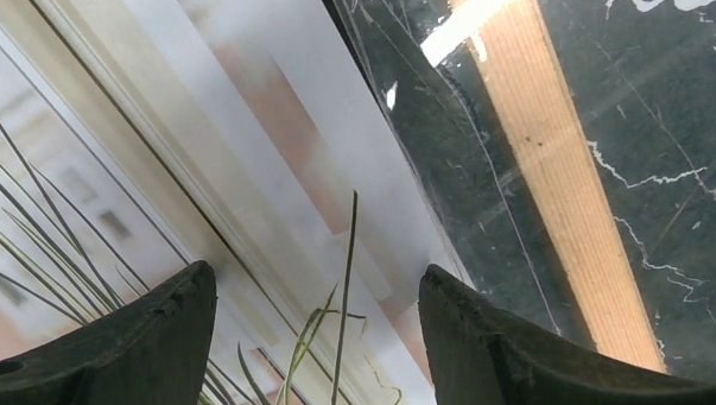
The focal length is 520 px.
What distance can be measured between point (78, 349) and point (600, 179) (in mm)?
132

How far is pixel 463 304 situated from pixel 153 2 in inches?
3.69

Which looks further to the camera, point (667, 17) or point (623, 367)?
point (667, 17)

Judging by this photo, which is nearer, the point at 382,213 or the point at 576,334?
the point at 382,213

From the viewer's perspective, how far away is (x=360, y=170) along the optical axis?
0.439 ft

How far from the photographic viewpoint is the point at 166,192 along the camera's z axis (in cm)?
13.2

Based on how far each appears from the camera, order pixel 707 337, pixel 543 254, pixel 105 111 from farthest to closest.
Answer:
pixel 707 337, pixel 543 254, pixel 105 111

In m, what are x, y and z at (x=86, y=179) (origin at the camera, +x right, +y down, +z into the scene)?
(-0.071, -0.006, 0.128)

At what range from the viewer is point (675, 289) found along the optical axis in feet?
0.542

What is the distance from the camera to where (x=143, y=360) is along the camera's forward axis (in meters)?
0.087

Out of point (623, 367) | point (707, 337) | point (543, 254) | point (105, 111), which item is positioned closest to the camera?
point (623, 367)

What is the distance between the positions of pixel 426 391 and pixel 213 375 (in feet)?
0.235

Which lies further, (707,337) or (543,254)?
(707,337)

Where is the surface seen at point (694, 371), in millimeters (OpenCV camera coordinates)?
(117, 59, 184)

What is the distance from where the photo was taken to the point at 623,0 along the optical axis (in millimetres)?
122

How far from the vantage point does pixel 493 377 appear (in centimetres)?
8.6

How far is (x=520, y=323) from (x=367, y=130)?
0.191 ft

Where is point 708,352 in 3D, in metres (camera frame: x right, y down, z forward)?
(0.119, 0.051, 0.180)

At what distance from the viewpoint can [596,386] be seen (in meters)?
0.063

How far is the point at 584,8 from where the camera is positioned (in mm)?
122

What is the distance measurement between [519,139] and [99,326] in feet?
0.354

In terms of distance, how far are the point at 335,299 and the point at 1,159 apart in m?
0.097

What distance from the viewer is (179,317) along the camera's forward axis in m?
0.108
